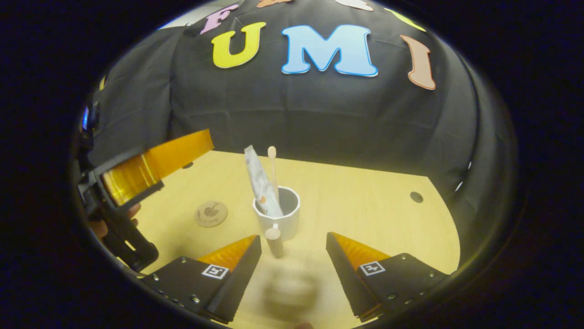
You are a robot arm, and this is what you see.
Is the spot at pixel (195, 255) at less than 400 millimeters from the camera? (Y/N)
Y
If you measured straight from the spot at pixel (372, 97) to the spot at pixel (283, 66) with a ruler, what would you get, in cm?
36.2
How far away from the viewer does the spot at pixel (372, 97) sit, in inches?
16.1
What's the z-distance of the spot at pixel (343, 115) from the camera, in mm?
488
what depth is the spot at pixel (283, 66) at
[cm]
44.7
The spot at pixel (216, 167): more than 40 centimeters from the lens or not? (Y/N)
Y
